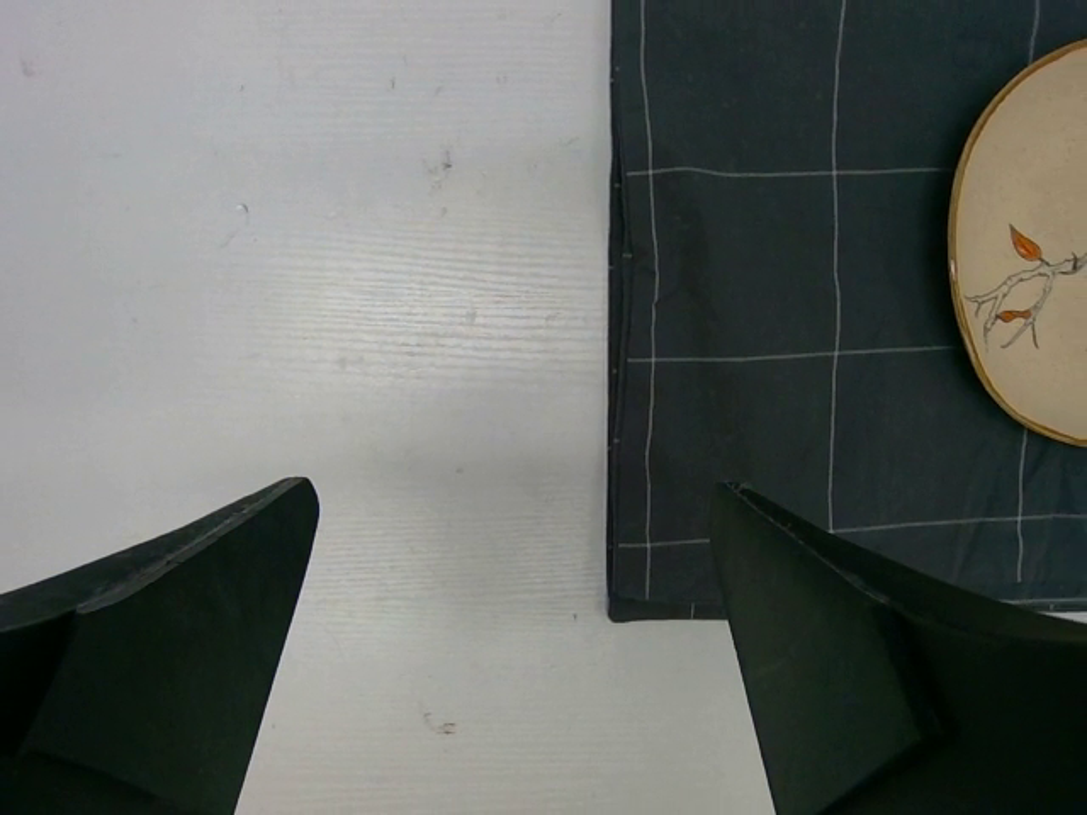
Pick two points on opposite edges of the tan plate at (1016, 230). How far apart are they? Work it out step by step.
Actual size ≈ 15.8 cm
Edges: (1018, 75), (1018, 420)
Size in the image = 420 − 75 = 345 px
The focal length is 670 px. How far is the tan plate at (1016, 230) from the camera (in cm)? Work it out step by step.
Distance from the camera = focal length × actual size / size in the image = 670 × 15.8 / 345 = 30.7 cm
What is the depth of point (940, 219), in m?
0.323
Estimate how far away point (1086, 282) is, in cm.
32.4
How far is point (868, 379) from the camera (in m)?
0.325
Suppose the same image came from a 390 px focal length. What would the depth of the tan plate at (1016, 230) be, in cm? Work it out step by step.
Distance from the camera = focal length × actual size / size in the image = 390 × 15.8 / 345 = 17.9 cm
